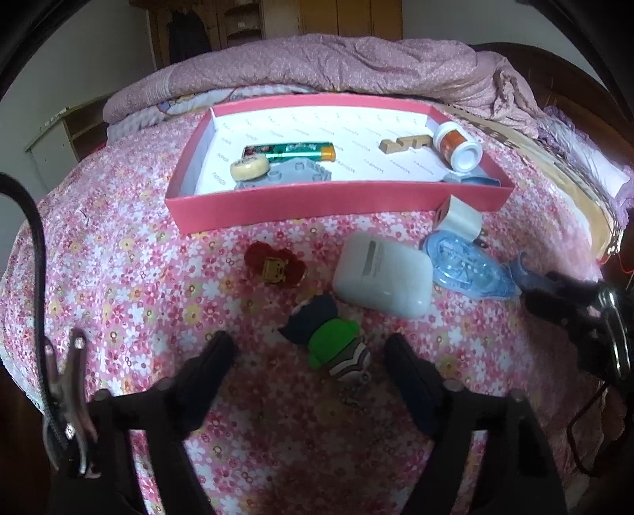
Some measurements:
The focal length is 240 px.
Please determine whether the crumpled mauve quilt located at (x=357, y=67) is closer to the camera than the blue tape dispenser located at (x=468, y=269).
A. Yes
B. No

B.

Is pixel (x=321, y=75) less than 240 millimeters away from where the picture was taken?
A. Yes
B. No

B.

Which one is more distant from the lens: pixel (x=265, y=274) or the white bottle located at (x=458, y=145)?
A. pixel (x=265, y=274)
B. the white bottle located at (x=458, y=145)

B.

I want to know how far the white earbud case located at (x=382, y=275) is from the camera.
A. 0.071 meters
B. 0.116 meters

B.

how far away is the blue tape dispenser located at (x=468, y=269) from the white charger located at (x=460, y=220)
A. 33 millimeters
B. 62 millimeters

A.

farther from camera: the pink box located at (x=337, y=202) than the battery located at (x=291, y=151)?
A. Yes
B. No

B.

